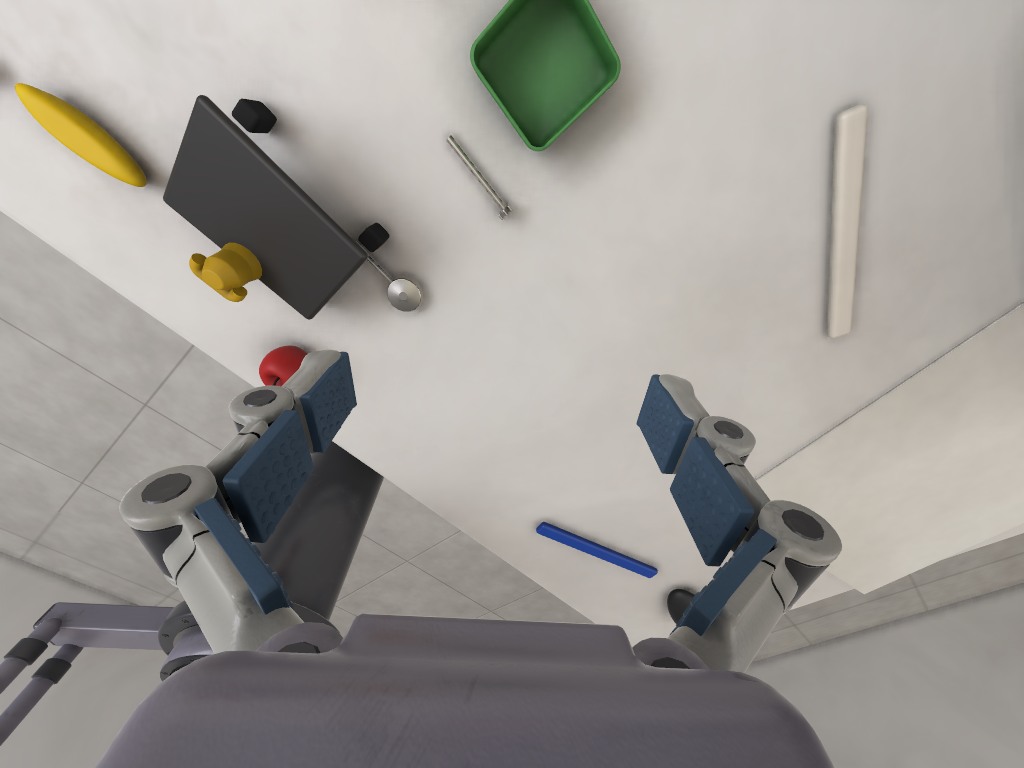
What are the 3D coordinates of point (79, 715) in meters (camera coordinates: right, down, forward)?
(-1.935, 1.483, 1.699)

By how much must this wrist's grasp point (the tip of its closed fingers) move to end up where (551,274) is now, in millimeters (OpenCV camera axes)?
(41, -103, 213)

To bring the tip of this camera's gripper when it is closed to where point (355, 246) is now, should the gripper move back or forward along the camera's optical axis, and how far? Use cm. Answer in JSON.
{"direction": "forward", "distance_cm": 14.0}

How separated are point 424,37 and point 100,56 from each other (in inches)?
9.14

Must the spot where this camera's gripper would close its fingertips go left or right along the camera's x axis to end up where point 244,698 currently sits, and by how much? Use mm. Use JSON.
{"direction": "left", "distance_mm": 23}

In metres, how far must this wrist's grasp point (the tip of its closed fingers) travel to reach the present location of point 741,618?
0.094

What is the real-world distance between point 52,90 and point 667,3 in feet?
1.465

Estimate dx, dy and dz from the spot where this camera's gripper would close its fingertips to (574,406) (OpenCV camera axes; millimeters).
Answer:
(76, 24, 294)

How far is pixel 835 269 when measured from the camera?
13.43 inches

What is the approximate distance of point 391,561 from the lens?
1813 mm

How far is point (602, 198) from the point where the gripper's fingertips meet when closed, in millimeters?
251

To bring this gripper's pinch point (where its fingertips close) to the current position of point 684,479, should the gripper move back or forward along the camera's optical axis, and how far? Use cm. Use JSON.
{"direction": "back", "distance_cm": 3.1}

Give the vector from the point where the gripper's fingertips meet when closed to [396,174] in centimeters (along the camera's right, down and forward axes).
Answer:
(-9.0, -17.2, 16.9)

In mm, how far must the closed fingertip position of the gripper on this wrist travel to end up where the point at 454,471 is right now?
374

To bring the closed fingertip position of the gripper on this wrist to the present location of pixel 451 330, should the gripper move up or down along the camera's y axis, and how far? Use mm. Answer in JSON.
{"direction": "up", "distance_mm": 55}

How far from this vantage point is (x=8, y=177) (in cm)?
31.1

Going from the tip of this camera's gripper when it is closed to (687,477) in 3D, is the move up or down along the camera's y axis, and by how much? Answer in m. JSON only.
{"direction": "down", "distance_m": 0.025}

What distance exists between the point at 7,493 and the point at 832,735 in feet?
13.162

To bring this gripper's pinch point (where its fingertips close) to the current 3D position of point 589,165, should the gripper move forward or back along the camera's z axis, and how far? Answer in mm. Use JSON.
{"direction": "forward", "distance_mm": 166}

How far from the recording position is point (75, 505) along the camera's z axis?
1604 mm
